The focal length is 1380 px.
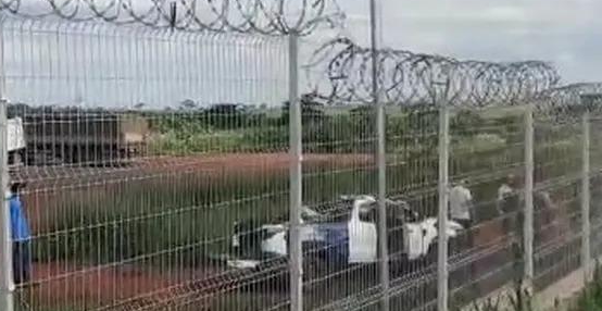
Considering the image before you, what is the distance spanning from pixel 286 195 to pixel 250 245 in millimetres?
478

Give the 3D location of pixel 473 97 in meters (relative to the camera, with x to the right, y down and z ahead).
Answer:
(1.26, -0.43, 10.06)

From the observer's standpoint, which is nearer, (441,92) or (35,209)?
(35,209)

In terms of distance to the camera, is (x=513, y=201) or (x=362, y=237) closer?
(x=362, y=237)

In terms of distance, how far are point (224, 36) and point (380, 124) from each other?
7.00 ft

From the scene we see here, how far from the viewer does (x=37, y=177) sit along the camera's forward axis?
519 centimetres

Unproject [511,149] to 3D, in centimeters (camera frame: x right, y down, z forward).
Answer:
(173, -5, 1129)

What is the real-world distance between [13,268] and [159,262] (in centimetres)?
107

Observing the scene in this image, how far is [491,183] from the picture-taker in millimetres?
10646

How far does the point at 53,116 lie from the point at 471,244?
5.37 meters

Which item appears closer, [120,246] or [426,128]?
[120,246]

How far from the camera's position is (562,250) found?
1250 cm

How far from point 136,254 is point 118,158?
1.59 feet

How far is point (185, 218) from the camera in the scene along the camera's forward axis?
6.30 metres

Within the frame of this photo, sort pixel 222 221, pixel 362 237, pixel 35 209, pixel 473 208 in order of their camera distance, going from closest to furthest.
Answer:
1. pixel 35 209
2. pixel 222 221
3. pixel 362 237
4. pixel 473 208

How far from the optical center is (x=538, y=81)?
1175cm

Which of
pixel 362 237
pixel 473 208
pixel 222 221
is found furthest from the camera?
pixel 473 208

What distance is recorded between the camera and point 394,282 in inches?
348

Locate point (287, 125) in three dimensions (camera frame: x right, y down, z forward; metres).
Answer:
(-0.07, -0.16, 7.32)

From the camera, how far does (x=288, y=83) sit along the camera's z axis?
729 centimetres

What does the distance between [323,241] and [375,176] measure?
2.74 ft

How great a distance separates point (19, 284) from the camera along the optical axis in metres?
5.24

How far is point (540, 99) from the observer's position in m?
12.2
